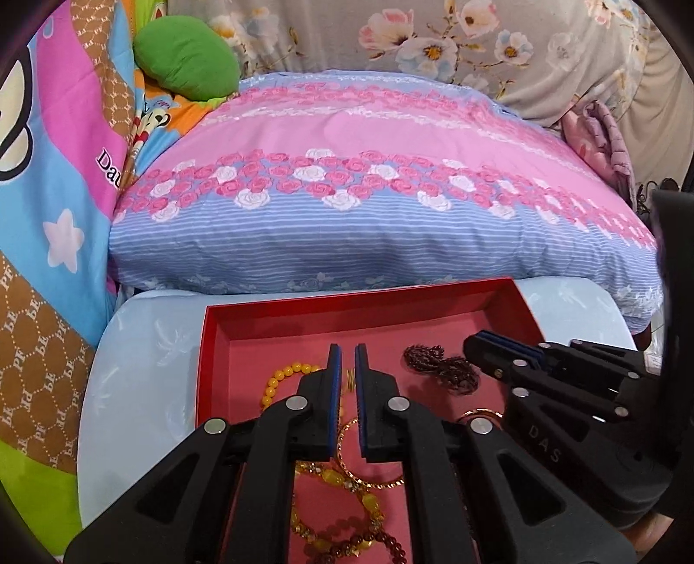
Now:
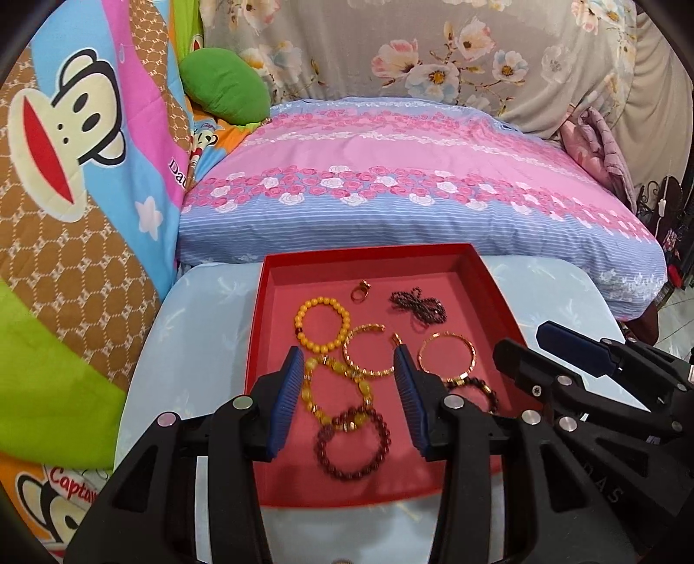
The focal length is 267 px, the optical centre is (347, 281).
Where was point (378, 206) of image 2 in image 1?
[377, 210]
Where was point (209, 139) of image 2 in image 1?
[160, 119]
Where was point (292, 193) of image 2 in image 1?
[253, 190]
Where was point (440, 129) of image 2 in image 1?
[438, 109]
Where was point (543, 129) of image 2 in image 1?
[544, 117]
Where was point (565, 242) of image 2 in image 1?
[592, 258]
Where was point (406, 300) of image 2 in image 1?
[424, 360]
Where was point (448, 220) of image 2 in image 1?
[471, 233]
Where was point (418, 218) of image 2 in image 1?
[433, 230]
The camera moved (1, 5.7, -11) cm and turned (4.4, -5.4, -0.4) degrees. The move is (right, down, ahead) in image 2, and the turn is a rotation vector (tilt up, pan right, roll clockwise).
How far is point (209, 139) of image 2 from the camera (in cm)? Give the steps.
Same point in image 1: (160, 119)
Lens distortion: too large to triangulate
Depth by eye ≈ 50.0 cm
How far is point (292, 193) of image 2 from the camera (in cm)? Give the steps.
Same point in image 1: (253, 190)
Lens distortion: too large to triangulate
Depth by eye ≈ 38.5 cm
